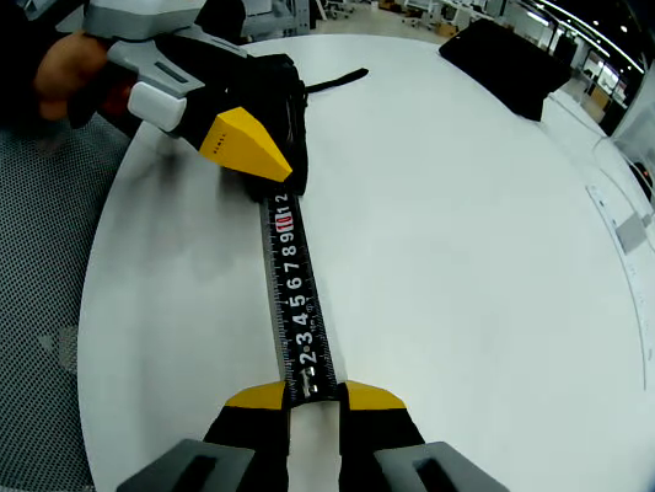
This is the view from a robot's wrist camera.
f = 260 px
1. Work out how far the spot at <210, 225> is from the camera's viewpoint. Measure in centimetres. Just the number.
17.0
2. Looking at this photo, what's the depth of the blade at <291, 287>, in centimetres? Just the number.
12.3
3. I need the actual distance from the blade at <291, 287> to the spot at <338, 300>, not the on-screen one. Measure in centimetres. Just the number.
3.5
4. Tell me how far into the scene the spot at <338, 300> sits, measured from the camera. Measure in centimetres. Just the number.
14.6
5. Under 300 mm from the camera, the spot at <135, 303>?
yep
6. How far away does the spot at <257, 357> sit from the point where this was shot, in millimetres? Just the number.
129
